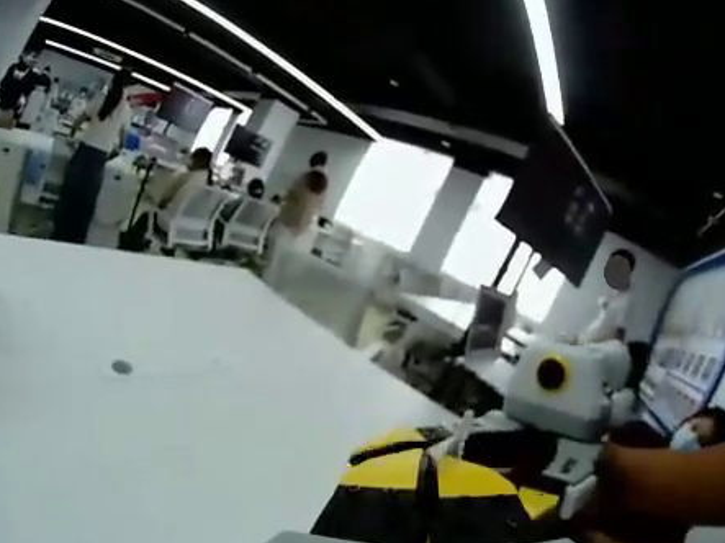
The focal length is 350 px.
range to the surface at (313, 123):
6.1 metres.
Distance (the surface at (382, 234), the surface at (313, 123)):
2.7 metres.
Distance (the surface at (236, 259), the surface at (380, 169)):
3.1 metres.
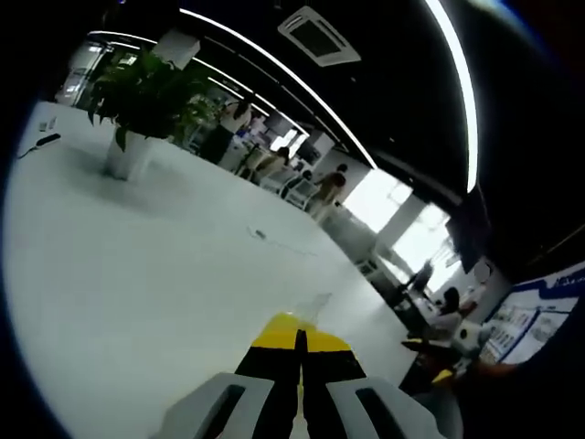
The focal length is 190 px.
range to the surface at (331, 105):
3.5 metres.
Distance (the surface at (218, 326), the surface at (236, 119)):
2.7 metres.
Distance (the surface at (331, 105), the surface at (372, 296)):
4.2 metres.
